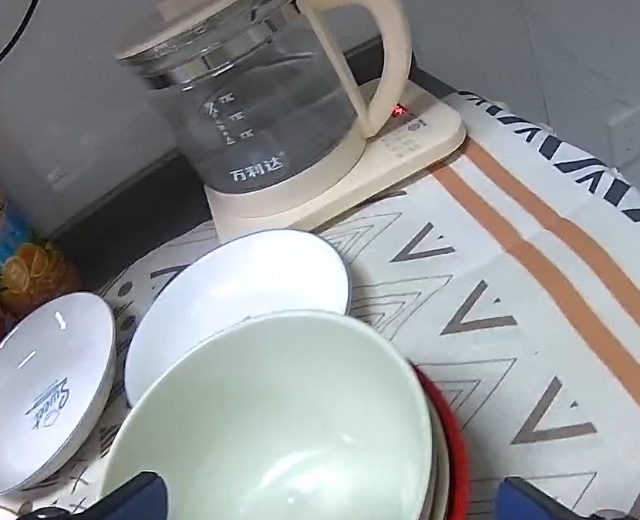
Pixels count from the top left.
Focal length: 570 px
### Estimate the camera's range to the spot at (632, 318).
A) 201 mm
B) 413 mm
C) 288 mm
C)

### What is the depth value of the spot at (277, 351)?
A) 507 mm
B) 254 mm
B)

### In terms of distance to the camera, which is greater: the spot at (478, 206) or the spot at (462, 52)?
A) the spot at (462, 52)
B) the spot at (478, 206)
A)

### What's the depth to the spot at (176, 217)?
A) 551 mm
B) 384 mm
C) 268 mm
A)

